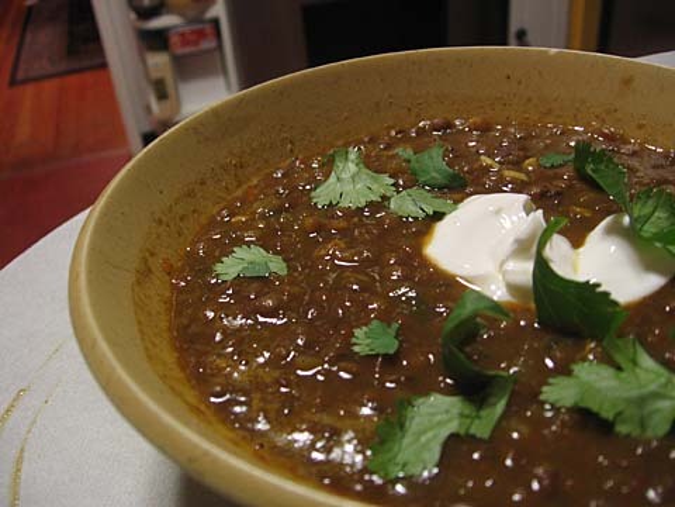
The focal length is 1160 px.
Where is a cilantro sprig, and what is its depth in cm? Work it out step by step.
Position in the image: (440, 410)
Edge pixels: (388, 479), (502, 309)
Size in pixels = √((502 - 388)² + (479 - 309)²) = 205 px
Actual size ≈ 4.8 cm
Distance from the camera = focal length × actual size / size in pixels = 1160 × 4.8 / 205 = 27.2 cm
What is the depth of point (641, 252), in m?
0.299
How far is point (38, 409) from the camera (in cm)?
30.6
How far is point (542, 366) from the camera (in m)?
0.282
